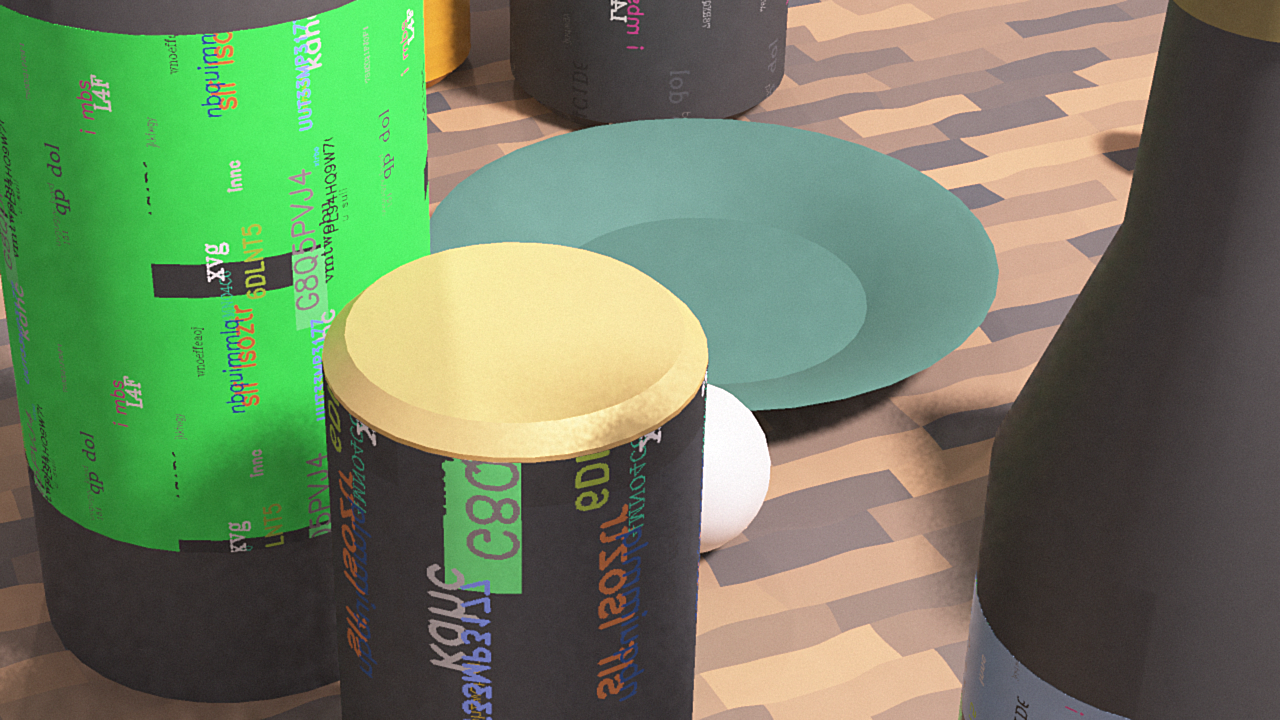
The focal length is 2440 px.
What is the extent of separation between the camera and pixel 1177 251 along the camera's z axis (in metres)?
0.323

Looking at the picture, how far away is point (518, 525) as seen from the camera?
39.8cm

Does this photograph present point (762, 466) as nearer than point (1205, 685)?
No

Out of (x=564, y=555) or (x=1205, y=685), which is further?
(x=564, y=555)

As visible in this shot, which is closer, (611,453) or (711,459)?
(611,453)

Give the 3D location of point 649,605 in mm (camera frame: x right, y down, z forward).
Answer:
(2, 42, 419)

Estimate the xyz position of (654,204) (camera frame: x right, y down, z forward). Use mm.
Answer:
(4, -44, 690)

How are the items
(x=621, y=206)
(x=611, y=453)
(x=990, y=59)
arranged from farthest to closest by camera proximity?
1. (x=990, y=59)
2. (x=621, y=206)
3. (x=611, y=453)

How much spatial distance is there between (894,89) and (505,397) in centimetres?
39.7

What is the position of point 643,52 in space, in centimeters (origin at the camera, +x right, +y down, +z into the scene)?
(0.1, -9.1, 71.9)

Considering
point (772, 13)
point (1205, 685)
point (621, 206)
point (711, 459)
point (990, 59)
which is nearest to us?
point (1205, 685)

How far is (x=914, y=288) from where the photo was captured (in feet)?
2.124

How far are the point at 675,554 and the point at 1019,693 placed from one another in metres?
0.082

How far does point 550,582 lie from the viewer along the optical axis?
1.329 ft

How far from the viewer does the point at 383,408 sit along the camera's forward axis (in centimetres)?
39.8

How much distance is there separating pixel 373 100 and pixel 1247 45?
0.201 metres

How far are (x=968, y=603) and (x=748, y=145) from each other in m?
0.196

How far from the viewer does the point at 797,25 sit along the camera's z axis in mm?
809

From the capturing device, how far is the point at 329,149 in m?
0.458

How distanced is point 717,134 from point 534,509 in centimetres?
32.4

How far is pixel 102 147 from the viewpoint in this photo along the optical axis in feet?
1.467

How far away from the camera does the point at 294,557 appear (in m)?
0.501

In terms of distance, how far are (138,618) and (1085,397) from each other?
244mm
